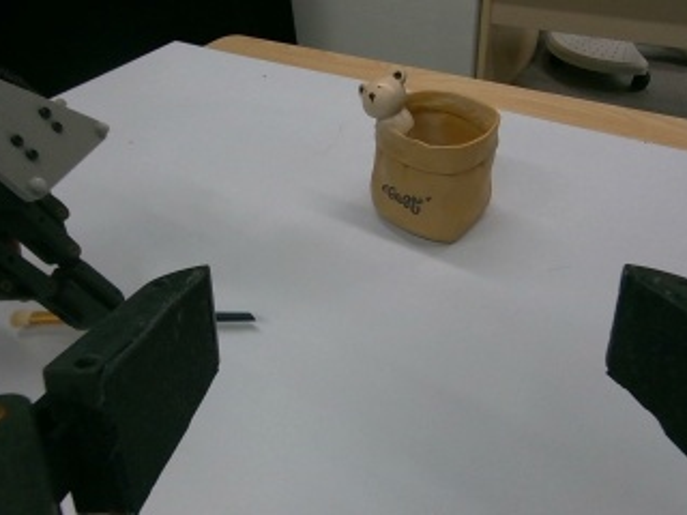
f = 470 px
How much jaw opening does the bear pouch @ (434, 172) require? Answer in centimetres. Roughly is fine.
Roughly 7 cm.
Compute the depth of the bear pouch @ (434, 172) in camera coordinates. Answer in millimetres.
Roughly 280 mm.
